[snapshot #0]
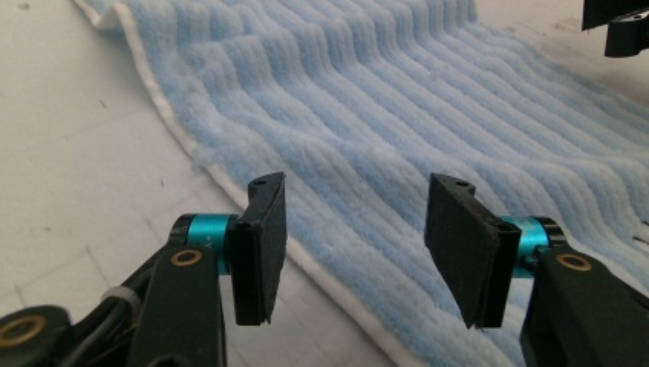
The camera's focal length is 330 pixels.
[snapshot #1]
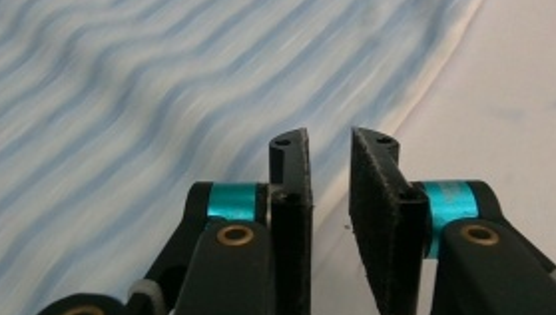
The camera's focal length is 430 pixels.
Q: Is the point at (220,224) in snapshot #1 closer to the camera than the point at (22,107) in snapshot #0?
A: Yes.
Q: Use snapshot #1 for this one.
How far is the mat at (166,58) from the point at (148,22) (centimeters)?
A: 2.6 centimeters.
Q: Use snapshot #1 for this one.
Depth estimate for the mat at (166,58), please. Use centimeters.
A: 18.1 centimeters.
